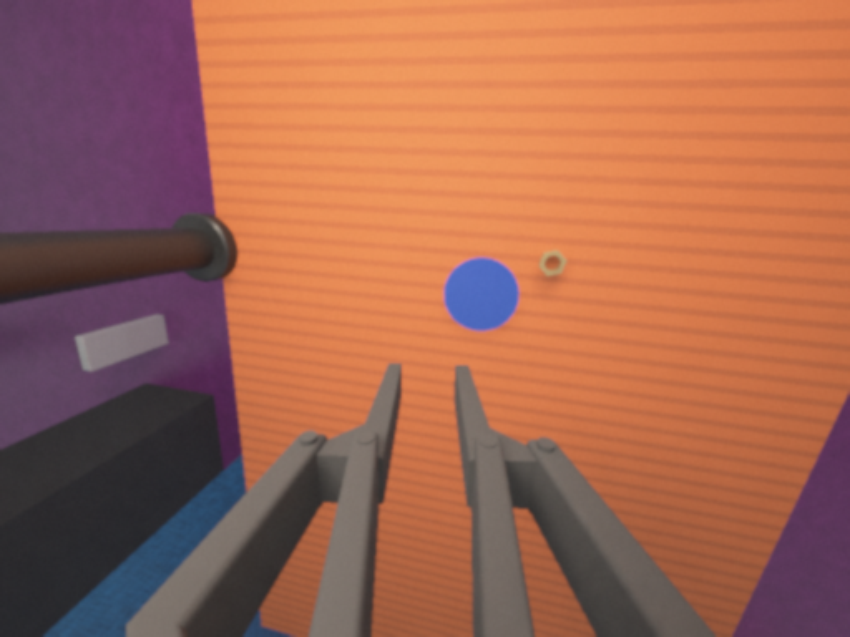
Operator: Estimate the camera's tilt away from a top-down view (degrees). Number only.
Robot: 19
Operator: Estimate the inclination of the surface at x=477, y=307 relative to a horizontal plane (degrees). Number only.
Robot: 0
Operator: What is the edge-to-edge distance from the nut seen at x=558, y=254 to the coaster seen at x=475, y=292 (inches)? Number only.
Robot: 1
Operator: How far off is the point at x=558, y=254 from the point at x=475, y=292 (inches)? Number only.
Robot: 4
